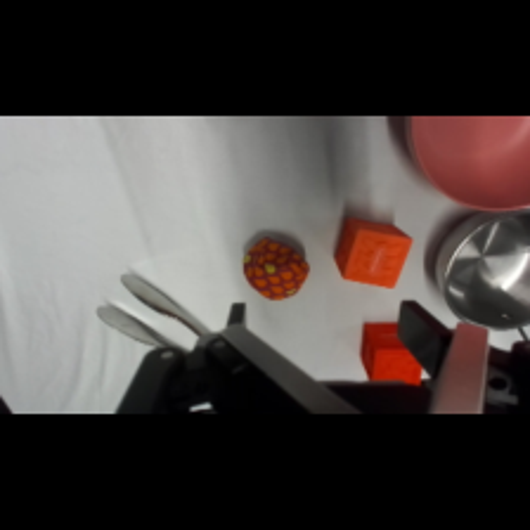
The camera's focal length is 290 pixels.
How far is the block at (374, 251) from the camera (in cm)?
30.2
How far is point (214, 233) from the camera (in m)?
0.336
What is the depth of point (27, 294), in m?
0.377
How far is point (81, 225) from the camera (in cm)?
33.9
